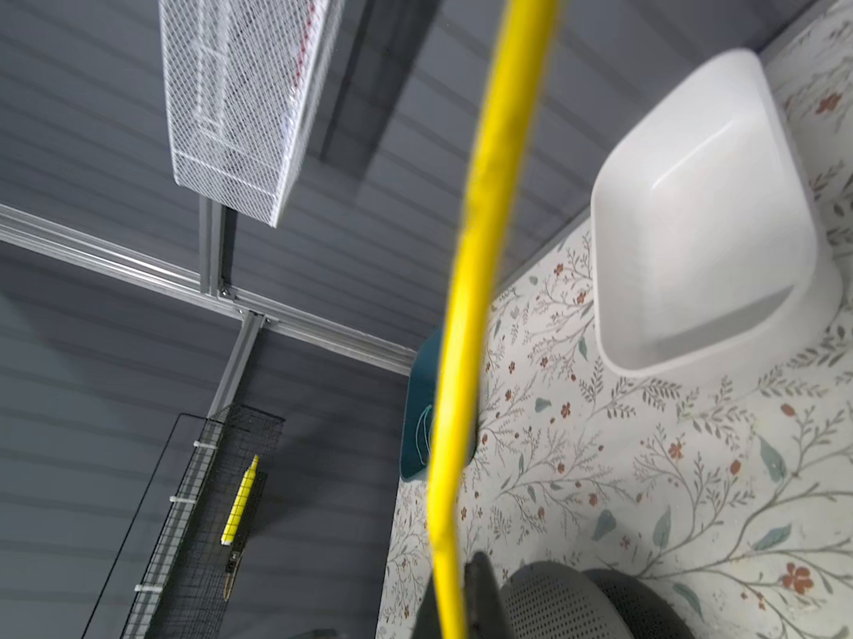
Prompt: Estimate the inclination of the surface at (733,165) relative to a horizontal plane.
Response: 3°

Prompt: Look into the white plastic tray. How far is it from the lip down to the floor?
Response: 6.4 cm

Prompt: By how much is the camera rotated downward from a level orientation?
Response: 18°

